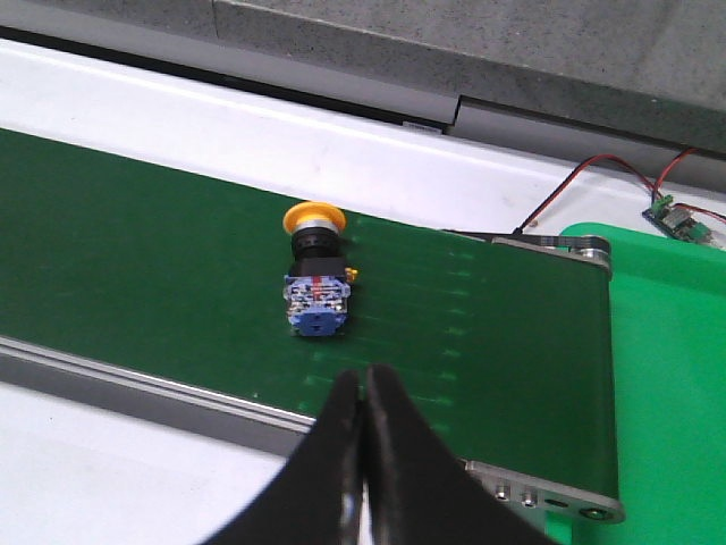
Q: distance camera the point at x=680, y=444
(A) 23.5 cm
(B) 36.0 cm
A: (B)
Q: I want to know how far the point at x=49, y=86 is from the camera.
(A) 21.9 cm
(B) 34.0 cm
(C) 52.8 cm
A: (C)
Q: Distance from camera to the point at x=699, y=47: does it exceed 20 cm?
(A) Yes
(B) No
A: (A)
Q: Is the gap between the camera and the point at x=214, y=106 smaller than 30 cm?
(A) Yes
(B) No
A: (B)
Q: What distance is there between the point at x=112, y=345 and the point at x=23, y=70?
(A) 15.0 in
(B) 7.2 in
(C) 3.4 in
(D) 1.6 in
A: (A)
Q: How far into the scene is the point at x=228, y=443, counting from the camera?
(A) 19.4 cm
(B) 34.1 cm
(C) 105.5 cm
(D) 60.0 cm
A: (B)
